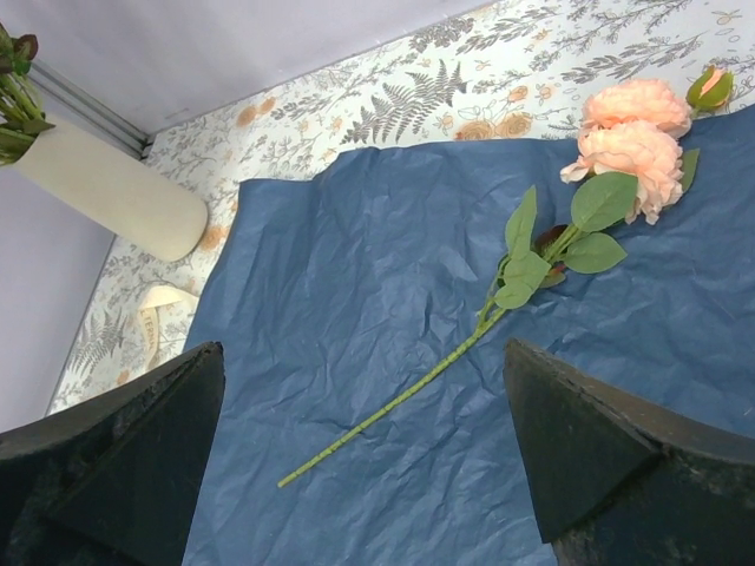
**If this photo were mirrored left to right, would the off-white vase end up on the left half?**
no

**Does the off-white vase come before or after the image centre in a right-to-left scan?**
after

